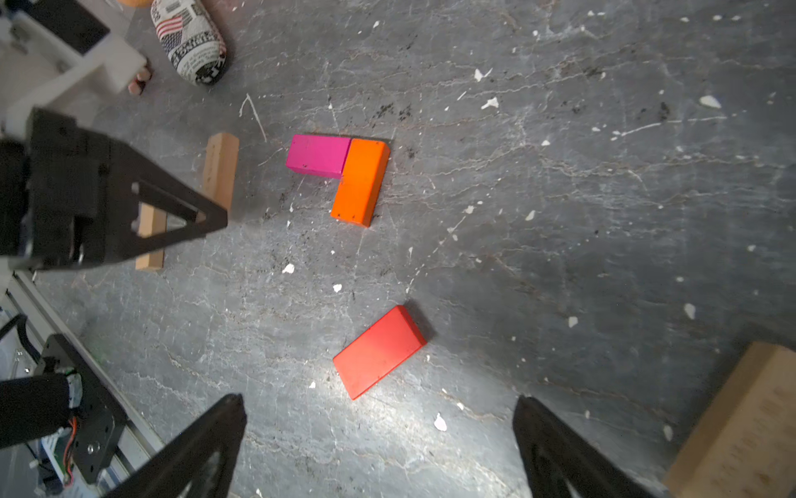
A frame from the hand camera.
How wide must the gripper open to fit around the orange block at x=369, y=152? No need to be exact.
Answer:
Close to 0.03m.
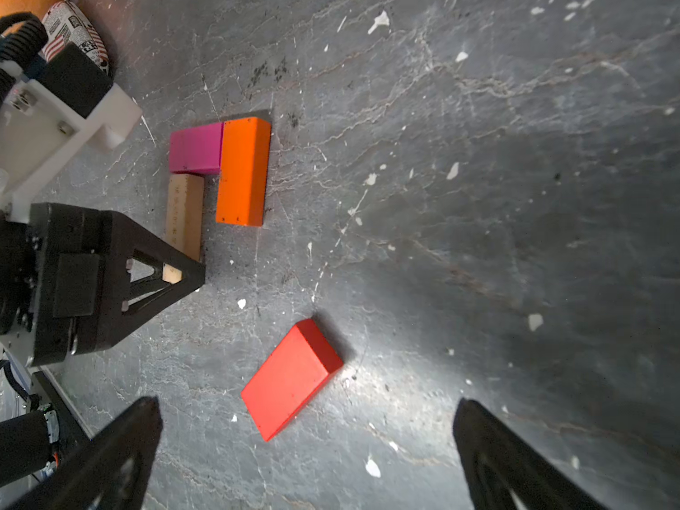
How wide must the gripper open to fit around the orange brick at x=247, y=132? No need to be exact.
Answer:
Close to 0.03m.
